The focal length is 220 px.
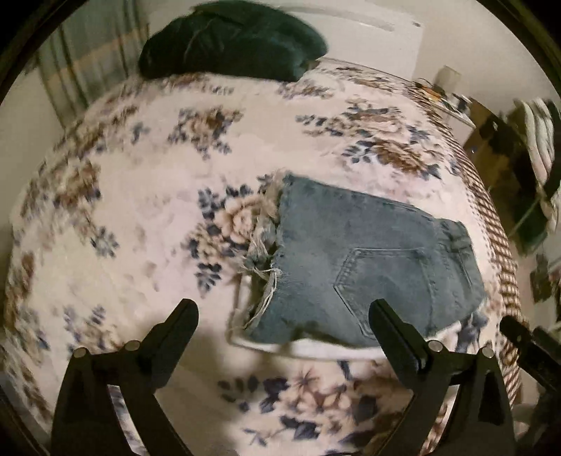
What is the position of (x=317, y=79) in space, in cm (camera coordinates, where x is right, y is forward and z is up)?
(14.4, 67.8, 61.9)

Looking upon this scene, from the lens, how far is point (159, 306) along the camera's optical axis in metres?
0.257

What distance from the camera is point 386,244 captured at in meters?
0.252

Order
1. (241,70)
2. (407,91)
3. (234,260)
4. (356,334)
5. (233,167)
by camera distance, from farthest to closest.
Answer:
1. (407,91)
2. (241,70)
3. (233,167)
4. (234,260)
5. (356,334)

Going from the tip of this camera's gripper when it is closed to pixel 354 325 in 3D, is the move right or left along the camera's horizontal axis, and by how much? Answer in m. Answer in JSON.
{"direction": "right", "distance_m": 0.074}

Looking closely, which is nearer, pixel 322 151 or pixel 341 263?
pixel 341 263

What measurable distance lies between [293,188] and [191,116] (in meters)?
0.418

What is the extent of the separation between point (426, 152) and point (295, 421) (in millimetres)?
671

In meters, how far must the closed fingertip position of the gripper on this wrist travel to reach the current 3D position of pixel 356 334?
0.115

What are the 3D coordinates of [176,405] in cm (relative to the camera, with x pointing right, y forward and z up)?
(-13.7, 19.1, -22.1)

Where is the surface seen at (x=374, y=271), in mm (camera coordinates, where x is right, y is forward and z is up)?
(109, 232, -41)

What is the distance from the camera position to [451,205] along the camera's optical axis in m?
0.374

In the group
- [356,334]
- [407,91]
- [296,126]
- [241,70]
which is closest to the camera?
[356,334]

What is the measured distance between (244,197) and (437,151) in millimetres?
574

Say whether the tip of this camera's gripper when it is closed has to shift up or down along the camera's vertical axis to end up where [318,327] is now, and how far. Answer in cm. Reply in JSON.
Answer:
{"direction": "down", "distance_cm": 4.8}

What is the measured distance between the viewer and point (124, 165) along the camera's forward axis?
15.26 inches

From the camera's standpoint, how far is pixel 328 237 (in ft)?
0.823

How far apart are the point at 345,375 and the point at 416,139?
62.5cm

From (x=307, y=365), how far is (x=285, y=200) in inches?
8.17

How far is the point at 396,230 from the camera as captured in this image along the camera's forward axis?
0.859ft

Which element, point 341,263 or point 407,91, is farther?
point 407,91

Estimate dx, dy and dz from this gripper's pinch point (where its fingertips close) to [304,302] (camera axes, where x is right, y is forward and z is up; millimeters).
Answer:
(22, 55, -25)

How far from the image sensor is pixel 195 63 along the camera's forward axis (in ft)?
2.007

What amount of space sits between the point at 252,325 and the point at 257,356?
0.325 ft

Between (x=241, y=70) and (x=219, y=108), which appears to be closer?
(x=219, y=108)

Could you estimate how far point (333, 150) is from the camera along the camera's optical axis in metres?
0.432

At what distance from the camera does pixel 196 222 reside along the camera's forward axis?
32.5 centimetres
